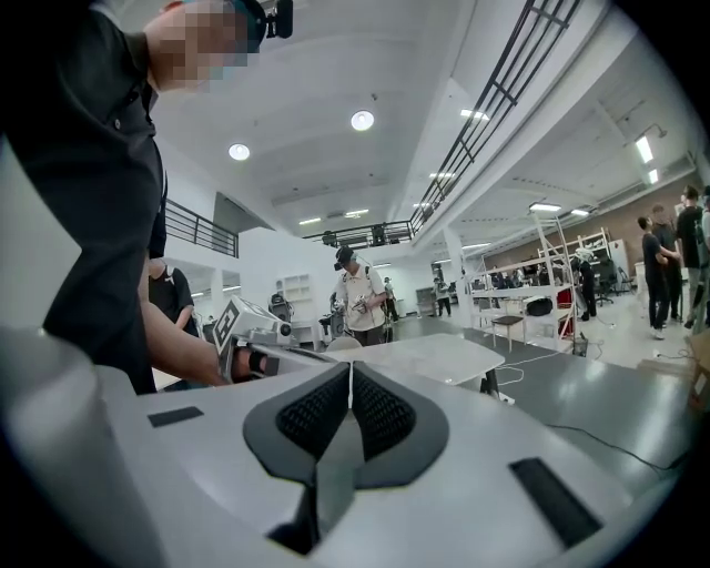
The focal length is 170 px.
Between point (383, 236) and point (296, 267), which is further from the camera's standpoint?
point (383, 236)

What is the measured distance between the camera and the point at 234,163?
3.925 m

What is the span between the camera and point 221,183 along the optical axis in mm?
3856

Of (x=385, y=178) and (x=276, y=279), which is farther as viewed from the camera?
(x=385, y=178)

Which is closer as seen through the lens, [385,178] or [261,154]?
[261,154]

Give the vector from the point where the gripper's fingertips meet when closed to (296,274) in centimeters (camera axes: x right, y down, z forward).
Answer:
(-157.6, -24.5, 423.2)

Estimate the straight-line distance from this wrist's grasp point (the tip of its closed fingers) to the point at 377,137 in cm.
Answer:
610.4

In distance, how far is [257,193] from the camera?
570.4 cm

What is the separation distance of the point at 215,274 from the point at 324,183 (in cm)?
507.1

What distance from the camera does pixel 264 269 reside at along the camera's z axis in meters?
4.431

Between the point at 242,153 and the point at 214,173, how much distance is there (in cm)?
134.4

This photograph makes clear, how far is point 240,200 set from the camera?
4.797 meters

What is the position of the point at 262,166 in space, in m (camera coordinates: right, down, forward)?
(-3.114, -3.827, 4.510)

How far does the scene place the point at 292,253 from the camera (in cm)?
440.6

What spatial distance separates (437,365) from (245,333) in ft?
2.552

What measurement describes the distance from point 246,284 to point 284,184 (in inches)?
158.53

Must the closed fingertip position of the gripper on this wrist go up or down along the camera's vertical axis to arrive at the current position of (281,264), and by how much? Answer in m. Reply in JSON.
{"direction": "up", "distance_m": 0.527}

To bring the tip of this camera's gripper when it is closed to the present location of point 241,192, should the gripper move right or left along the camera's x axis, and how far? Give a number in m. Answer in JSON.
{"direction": "left", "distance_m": 4.008}

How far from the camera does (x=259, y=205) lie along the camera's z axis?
19.251 ft

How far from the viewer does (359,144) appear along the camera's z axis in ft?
14.693

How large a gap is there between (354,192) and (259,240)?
458.0 centimetres

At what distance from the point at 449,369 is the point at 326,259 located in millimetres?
4142

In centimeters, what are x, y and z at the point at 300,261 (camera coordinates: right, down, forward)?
(-150.9, -55.4, 438.1)

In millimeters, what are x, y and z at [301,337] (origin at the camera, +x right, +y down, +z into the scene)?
(-1388, 1425, 4022)

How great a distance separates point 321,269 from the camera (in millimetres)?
4398
